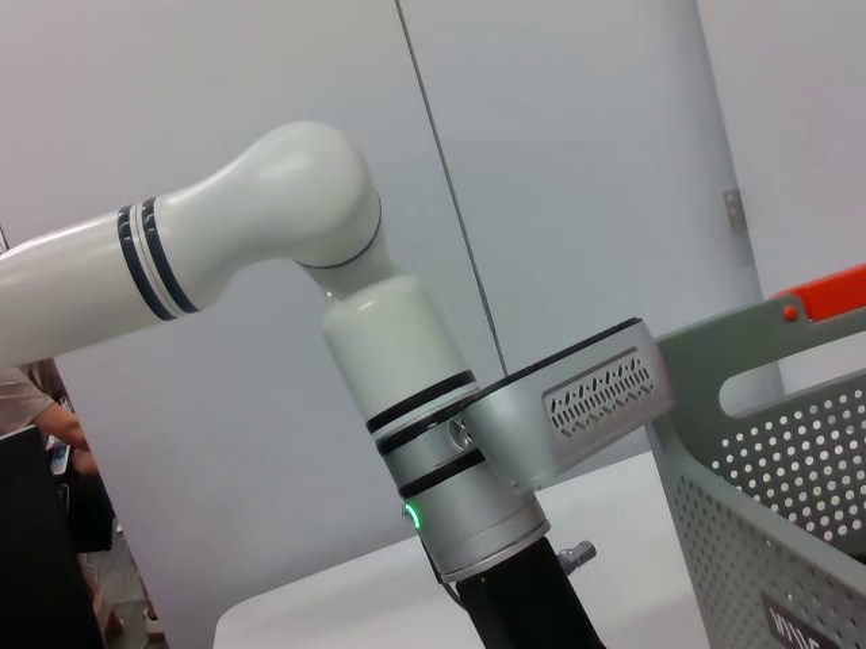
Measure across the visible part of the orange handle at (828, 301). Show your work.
Physical span ≈ 2.3 cm
Opposite edges: (821, 279), (833, 315)
Apparent span = √((833 − 821)² + (315 − 279)²) = 38 px
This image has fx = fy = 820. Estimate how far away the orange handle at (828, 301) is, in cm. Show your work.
Distance = focal length × physical span / apparent span = 820 × 2.3 / 38 = 49.6 cm
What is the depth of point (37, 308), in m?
0.403
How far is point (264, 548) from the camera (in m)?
0.841
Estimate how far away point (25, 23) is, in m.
0.754
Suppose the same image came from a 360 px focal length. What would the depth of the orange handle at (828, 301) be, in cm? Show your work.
Distance = focal length × physical span / apparent span = 360 × 2.3 / 38 = 21.8 cm
